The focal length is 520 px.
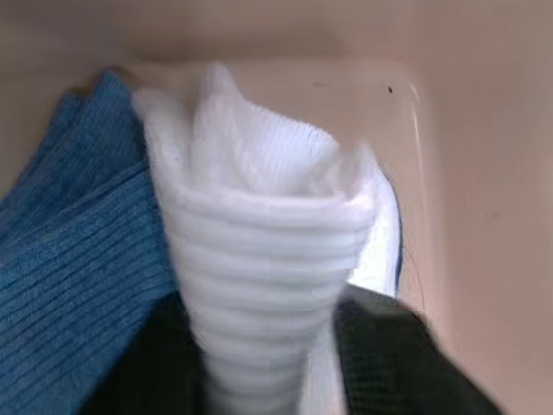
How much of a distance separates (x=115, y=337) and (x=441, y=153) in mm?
151

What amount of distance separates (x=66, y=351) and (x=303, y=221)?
49 millimetres

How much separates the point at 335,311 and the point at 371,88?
0.125m

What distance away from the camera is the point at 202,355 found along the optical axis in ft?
0.235

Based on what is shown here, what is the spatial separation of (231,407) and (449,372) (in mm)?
31

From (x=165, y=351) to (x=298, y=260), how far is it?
22 millimetres

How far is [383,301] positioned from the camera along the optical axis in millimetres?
77

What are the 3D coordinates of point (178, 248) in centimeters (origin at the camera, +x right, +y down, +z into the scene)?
(-1.4, 0.6, 7.5)

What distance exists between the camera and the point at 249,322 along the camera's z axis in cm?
7.2

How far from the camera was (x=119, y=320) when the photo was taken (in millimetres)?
91

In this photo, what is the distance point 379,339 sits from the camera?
6.9 centimetres

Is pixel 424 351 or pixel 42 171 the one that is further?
pixel 42 171

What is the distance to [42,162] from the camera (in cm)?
10.0

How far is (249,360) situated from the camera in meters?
0.073

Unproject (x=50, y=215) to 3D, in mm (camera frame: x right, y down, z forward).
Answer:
(-42, 1, 92)

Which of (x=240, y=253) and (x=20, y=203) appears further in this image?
(x=20, y=203)

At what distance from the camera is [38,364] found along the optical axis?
84mm

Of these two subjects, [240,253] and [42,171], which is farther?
[42,171]

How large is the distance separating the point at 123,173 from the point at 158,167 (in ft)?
0.055

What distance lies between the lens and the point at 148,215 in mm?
88

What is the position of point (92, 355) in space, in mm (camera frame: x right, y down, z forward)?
(-33, 26, 88)
